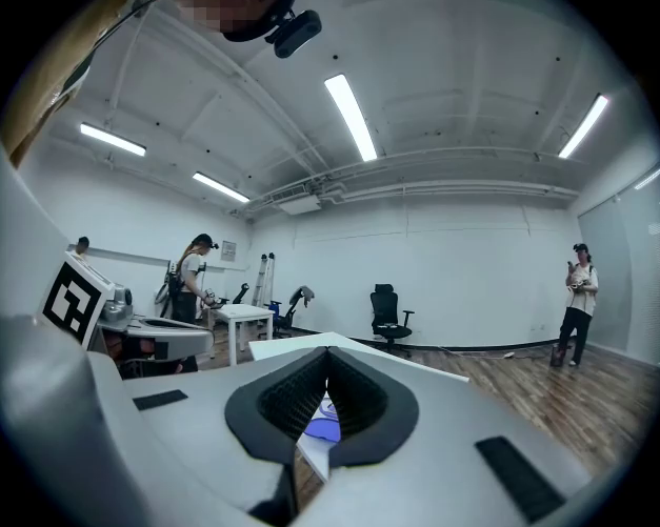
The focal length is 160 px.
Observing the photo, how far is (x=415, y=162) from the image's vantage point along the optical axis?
2342mm

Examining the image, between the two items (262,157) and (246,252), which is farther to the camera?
(246,252)

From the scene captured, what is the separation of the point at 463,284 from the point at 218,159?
507.5 centimetres

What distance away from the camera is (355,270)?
10.224 ft

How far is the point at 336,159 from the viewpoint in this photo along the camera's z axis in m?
2.781

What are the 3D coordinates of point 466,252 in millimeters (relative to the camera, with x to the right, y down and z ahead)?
(2410, -197, 2289)

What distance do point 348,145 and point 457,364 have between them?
396.2 centimetres

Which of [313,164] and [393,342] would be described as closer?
[393,342]

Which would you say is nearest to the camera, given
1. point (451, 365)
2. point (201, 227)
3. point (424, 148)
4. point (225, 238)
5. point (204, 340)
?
point (204, 340)

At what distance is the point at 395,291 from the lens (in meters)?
2.748

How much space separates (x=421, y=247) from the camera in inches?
104.70

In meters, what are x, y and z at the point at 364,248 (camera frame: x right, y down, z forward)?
(0.692, -0.294, 3.111)

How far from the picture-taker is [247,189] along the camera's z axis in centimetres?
342.7

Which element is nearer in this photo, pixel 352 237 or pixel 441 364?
pixel 441 364

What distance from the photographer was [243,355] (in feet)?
6.427

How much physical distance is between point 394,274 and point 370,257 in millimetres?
565

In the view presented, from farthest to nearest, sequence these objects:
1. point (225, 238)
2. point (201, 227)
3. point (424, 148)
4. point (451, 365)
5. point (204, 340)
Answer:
point (225, 238), point (201, 227), point (424, 148), point (451, 365), point (204, 340)

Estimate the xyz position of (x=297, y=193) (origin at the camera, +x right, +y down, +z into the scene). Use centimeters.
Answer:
(-64.5, -140.2, 296.5)

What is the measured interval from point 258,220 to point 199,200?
1.768m

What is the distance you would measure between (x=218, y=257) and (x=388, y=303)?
13.490 ft

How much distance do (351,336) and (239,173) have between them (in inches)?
162.58

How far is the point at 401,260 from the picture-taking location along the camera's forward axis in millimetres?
2784

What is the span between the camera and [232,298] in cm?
387.6
